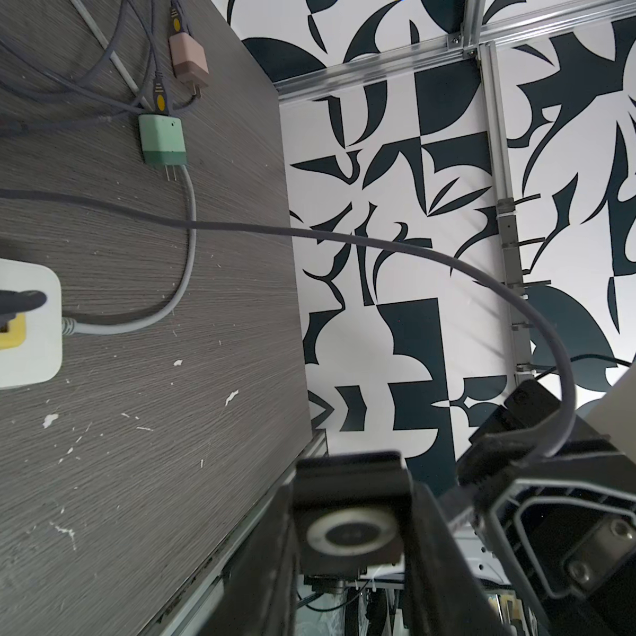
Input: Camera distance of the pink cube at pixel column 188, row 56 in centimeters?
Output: That's 42.7 cm.
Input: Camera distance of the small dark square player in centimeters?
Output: That's 8.4 cm.
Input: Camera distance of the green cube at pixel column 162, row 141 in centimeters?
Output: That's 36.7 cm.
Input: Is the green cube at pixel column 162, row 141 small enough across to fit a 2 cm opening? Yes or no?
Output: no
